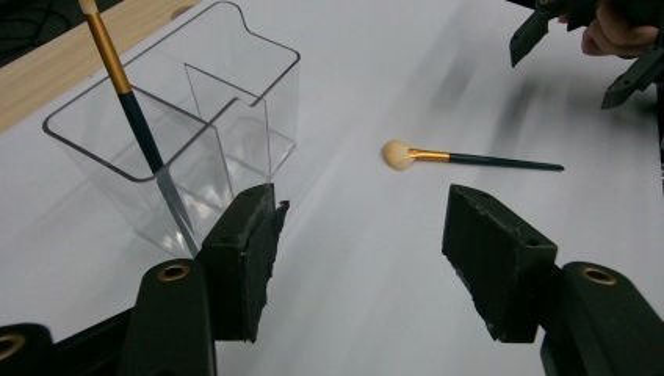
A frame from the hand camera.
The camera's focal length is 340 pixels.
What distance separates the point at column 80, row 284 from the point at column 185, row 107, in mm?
128mm
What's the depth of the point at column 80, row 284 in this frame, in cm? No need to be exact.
21cm
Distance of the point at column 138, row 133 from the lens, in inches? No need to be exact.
7in
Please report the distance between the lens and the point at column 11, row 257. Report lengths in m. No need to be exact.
0.21m
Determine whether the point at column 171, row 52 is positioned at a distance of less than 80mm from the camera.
no
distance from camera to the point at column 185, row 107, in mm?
225mm
